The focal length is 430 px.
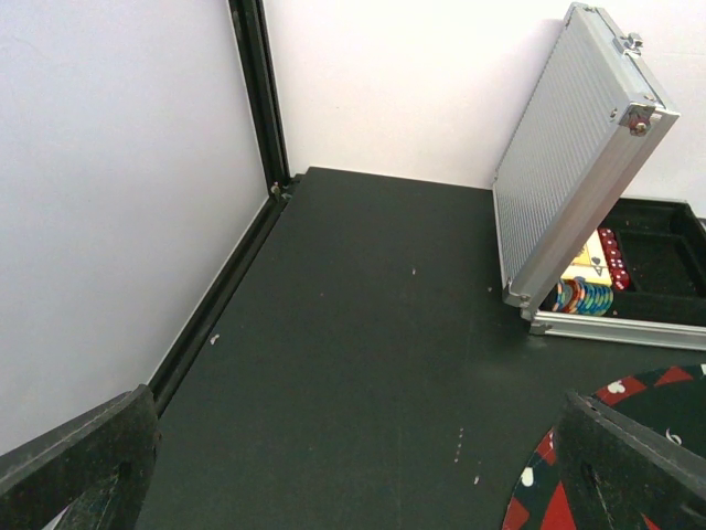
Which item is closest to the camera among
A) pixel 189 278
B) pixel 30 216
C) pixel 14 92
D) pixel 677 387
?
pixel 14 92

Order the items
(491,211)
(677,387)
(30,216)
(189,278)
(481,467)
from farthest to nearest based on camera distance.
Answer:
(491,211) → (189,278) → (677,387) → (481,467) → (30,216)

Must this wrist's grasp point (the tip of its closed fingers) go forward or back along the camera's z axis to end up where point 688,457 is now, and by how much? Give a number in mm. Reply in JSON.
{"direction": "back", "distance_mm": 31}

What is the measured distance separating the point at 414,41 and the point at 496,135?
0.153 metres

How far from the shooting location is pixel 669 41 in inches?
16.48

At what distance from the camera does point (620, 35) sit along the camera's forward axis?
339 mm

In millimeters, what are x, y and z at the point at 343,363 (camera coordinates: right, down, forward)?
(-11, 91, 414)

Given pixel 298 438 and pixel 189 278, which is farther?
pixel 189 278

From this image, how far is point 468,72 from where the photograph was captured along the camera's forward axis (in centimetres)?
49.4

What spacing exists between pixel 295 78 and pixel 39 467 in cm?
57.0

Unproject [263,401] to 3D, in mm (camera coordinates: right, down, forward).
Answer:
(-83, 120, 389)

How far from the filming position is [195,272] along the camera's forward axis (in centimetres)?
51.3

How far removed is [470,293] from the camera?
472mm

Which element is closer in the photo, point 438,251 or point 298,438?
point 298,438

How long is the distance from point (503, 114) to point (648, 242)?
230 millimetres

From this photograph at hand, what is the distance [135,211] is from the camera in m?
0.400

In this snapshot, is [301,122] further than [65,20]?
Yes

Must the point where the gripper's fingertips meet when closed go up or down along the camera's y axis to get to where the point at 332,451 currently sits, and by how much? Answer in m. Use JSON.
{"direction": "down", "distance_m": 0.118}

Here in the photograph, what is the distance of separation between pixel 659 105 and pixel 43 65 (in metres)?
0.404

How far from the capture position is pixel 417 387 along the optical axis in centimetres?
39.5

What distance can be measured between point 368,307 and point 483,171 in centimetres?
26.5

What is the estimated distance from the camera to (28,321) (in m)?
0.313

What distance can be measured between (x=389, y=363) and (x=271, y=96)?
384mm

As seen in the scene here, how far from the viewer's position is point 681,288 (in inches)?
18.15

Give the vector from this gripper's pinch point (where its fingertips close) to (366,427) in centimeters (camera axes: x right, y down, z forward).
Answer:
(1.0, 10.3, 27.4)

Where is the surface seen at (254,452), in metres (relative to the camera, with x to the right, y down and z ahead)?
(-0.083, 0.153, 0.358)

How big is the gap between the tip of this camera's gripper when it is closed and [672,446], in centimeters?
5.7
